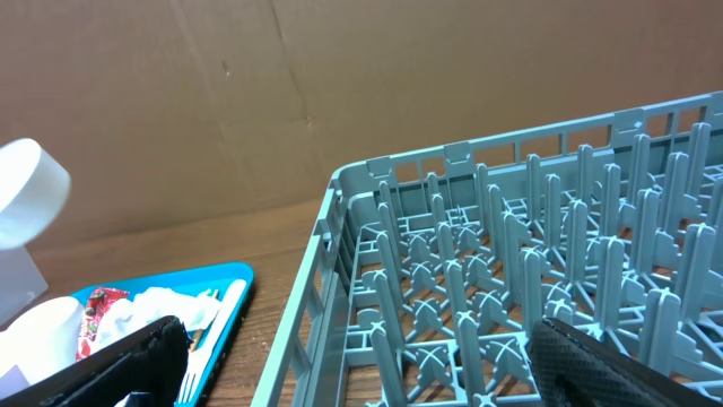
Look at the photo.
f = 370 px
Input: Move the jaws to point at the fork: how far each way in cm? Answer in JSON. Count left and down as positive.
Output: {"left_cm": 15.4, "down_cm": 20.9}
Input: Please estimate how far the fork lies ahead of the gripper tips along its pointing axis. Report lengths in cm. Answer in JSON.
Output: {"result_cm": 18.4}
